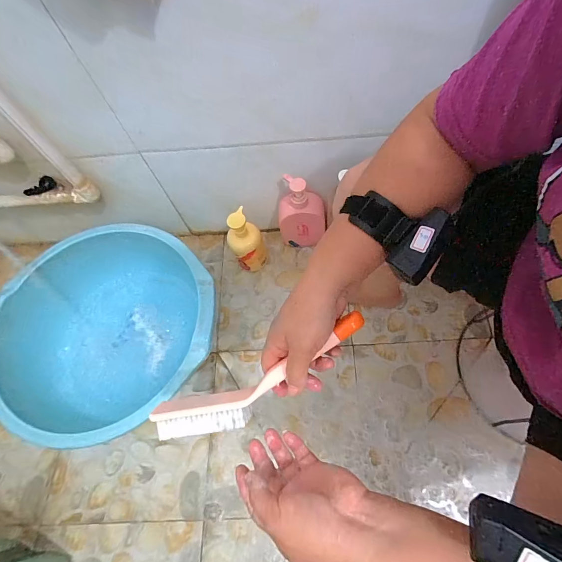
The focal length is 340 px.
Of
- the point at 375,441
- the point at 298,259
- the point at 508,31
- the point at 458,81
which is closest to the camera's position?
the point at 508,31

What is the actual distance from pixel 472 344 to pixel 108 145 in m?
0.82

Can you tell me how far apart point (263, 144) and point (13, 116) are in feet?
1.28

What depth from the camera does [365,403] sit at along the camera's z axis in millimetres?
692

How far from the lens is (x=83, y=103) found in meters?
0.53

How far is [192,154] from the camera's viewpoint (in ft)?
2.10

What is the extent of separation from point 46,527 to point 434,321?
2.790 feet

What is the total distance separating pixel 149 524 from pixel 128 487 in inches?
3.05

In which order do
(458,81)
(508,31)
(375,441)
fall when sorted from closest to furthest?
(508,31), (458,81), (375,441)

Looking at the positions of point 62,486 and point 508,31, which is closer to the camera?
point 508,31

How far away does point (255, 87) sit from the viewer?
0.51 m

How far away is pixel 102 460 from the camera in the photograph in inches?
28.25

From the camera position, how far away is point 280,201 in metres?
0.75

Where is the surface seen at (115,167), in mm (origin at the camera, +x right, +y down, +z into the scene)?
(-326, -228, 673)

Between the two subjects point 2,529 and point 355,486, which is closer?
point 355,486

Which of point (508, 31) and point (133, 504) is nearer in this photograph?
point (508, 31)

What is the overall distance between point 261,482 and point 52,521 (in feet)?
2.04

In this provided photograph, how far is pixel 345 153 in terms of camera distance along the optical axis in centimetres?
62.1

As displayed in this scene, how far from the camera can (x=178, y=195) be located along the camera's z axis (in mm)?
753

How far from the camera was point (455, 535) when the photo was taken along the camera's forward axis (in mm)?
234

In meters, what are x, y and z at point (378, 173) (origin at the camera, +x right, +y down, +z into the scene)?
(0.092, -0.103, 0.305)

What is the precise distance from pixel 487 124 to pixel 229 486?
707 mm

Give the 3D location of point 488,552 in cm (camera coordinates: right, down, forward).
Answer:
(12.0, 15.6, 19.9)
